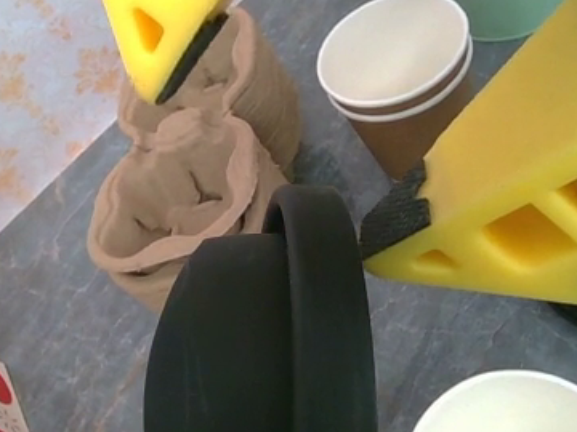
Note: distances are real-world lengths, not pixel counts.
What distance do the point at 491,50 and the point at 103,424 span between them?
0.392 meters

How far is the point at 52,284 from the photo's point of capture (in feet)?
1.747

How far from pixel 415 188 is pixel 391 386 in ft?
0.936

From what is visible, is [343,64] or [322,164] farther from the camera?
[322,164]

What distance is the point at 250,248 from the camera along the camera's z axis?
3.59 inches

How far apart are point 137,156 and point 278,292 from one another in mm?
331

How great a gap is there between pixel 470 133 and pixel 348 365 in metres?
0.050

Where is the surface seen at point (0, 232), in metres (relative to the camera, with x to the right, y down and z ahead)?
(-0.283, 0.017, 0.603)

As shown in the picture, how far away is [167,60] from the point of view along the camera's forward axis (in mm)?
89

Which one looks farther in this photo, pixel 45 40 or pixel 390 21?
pixel 45 40

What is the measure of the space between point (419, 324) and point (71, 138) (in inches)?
16.26

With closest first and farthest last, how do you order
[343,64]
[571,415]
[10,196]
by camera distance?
1. [571,415]
2. [343,64]
3. [10,196]

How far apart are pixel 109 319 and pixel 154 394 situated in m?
0.428

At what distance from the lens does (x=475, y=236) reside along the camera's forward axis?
91mm

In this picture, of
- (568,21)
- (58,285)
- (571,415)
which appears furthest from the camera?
(58,285)

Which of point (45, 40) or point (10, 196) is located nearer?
point (45, 40)

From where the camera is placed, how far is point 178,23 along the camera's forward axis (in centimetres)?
8.4

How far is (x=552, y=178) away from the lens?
0.265ft

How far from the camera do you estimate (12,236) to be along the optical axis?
0.594 metres

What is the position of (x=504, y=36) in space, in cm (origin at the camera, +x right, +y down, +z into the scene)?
(15.8, -13.2, 47.7)

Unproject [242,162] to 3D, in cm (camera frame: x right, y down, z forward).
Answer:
(-2.5, -2.8, 33.9)

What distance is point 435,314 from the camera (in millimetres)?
384

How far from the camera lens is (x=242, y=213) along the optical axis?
32.1 centimetres
